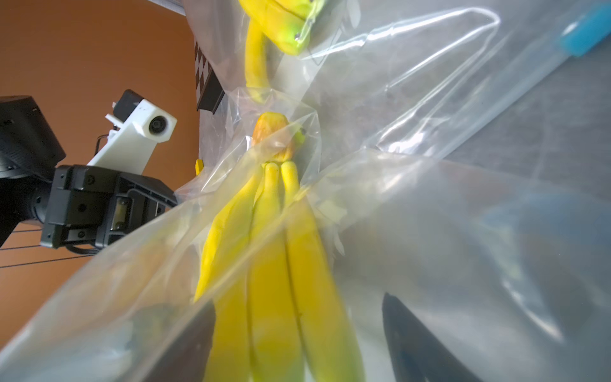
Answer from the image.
shift to point the gripper at the yellow banana seen at (255, 61) (millimetres) = left: 57 / up: 99
forward distance from fingertips along the approach axis to the yellow banana seen at (255, 61) (millimetres) = 244
